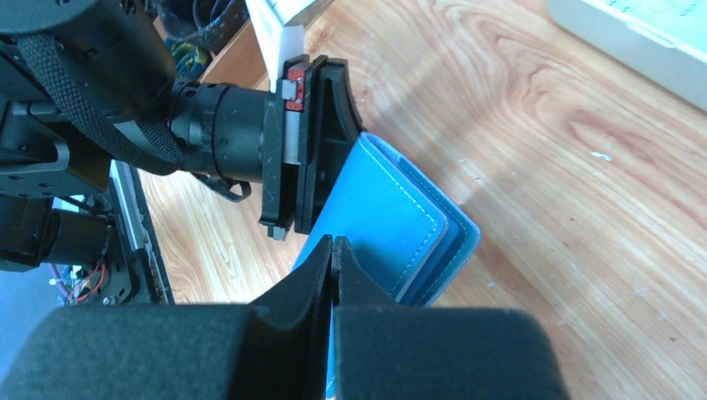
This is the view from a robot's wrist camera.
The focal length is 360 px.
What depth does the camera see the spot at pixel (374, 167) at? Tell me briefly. From the lens, the spot at pixel (374, 167) is about 15.5 centimeters away.
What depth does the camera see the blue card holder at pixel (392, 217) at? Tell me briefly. From the lens, the blue card holder at pixel (392, 217) is about 14.6 centimeters away.
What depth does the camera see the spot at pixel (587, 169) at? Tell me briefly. From the lens, the spot at pixel (587, 169) is about 20.7 centimeters away.
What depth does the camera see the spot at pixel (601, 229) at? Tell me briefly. From the lens, the spot at pixel (601, 229) is about 19.6 centimeters away.
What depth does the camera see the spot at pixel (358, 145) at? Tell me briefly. From the lens, the spot at pixel (358, 145) is about 16.4 centimeters away.
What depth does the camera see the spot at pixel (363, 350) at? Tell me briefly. From the lens, the spot at pixel (363, 350) is about 3.1 centimeters away.
